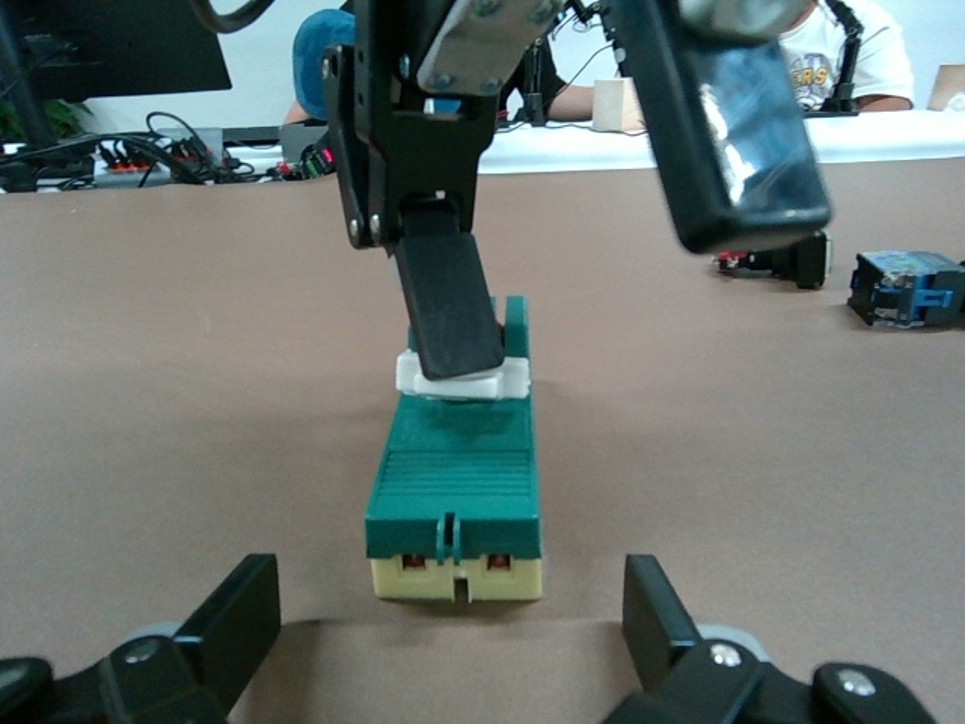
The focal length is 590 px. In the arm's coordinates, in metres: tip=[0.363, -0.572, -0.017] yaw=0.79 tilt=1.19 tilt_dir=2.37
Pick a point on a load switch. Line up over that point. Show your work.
Load switch: at (453, 480)
Going straight down, the gripper lands at: (450, 589)
Error right in the picture ≈ 0.003 m
Error up in the picture ≈ 0.006 m
Picture right, in the arm's axes = (cos(yaw), sin(yaw)) = (cos(0.79), sin(0.79)) = (0.704, 0.710)
Picture up, in the arm's axes = (-sin(yaw), cos(yaw)) = (-0.710, 0.704)
Move = error right × picture right + error up × picture up = 0.003 × (0.704, 0.710) + 0.006 × (-0.710, 0.704) = (-0.002, 0.006) m
Target = tip + move = (0.363, -0.572) + (-0.002, 0.006) = (0.361, -0.566) m
Length of the move = √((-0.002)² + 0.006²) = 0.006 m
Lined up to begin with (within 0.02 m)? 0.006 < 0.02, so yes
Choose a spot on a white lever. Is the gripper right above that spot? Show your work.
White lever: at (460, 380)
Going straight down, the gripper lands at: (450, 589)
Error right in the picture ≈ 0.004 m
Error up in the picture ≈ 0.028 m
Picture right, in the arm's axes = (cos(yaw), sin(yaw)) = (cos(0.79), sin(0.79)) = (0.704, 0.710)
Picture up, in the arm's axes = (-sin(yaw), cos(yaw)) = (-0.710, 0.704)
Move = error right × picture right + error up × picture up = 0.004 × (0.704, 0.710) + 0.028 × (-0.710, 0.704) = (-0.017, 0.023) m
Target = tip + move = (0.363, -0.572) + (-0.017, 0.023) = (0.346, -0.549) m
Length of the move = √((-0.017)² + 0.023²) = 0.029 m
Lined up (within 0.02 m)? 0.029 ≥ 0.02, so no
